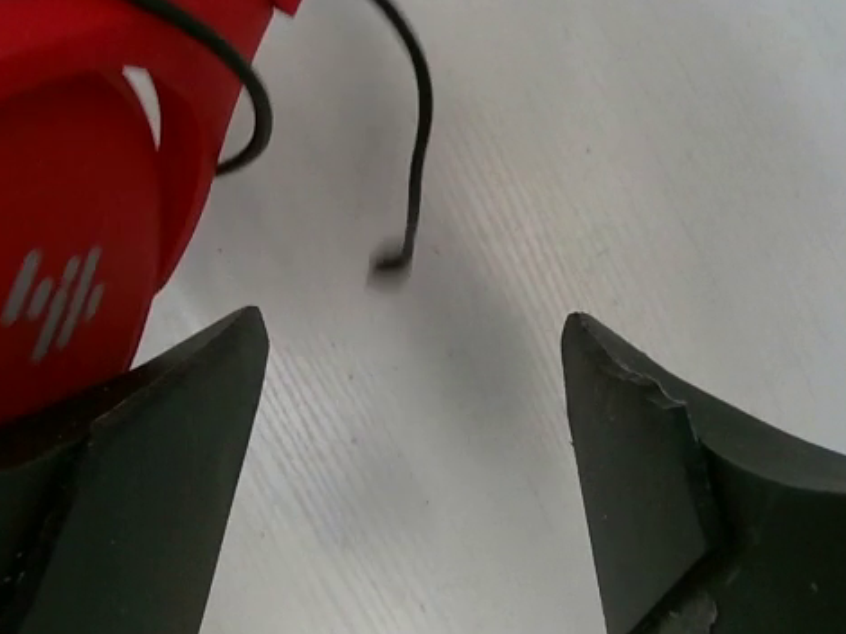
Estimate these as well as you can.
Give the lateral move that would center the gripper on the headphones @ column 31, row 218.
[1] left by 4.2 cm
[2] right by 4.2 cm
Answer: 1
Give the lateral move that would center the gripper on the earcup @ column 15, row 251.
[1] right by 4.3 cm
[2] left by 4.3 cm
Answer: 2
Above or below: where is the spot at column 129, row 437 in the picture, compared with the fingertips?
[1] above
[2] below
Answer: 2
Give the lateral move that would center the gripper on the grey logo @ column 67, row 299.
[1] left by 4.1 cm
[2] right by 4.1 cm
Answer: 1
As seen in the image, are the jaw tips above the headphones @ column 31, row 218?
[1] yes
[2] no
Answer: 2
